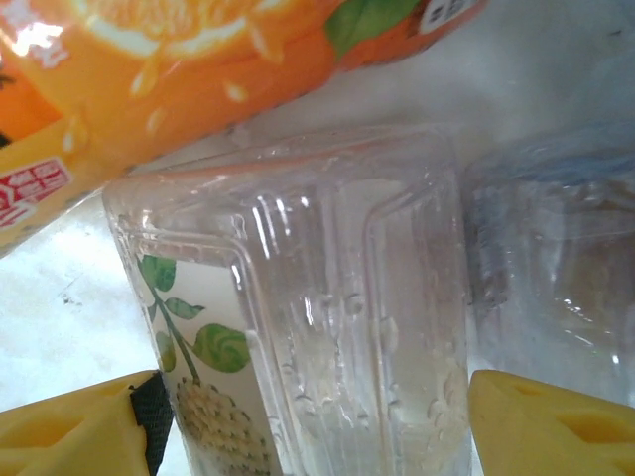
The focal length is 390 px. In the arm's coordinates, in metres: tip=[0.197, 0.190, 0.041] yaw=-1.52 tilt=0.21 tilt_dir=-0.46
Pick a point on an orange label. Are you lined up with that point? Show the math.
Orange label: pixel (25, 111)
Where the gripper would land: (320, 389)
Error right in the picture ≈ -0.041 m
Error up in the picture ≈ 0.061 m
Picture right, in the arm's axes = (cos(yaw), sin(yaw)) = (cos(-1.52), sin(-1.52)) = (0.051, -0.999)
Picture up, in the arm's axes = (-sin(yaw), cos(yaw)) = (0.999, 0.051)
Move = error right × picture right + error up × picture up = -0.041 × (0.051, -0.999) + 0.061 × (0.999, 0.051) = (0.059, 0.044) m
New position = tip + move = (0.197, 0.190) + (0.059, 0.044) = (0.256, 0.234) m
Distance to move = √(0.059² + 0.044²) = 0.074 m
Lined up (within 0.02 m)? 0.074 ≥ 0.02, so no
